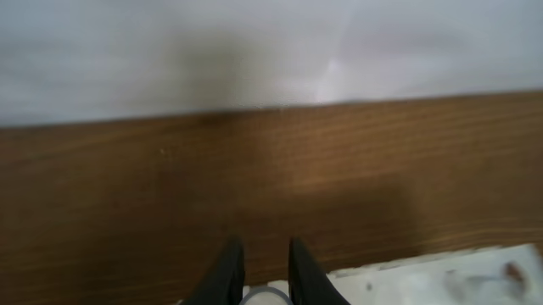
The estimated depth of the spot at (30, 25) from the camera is 17 cm.
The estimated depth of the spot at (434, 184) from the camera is 25 cm.
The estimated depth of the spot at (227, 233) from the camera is 23 cm.
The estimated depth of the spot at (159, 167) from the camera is 25 cm.
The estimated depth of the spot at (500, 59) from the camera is 25 cm.
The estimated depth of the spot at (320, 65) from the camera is 23 cm.
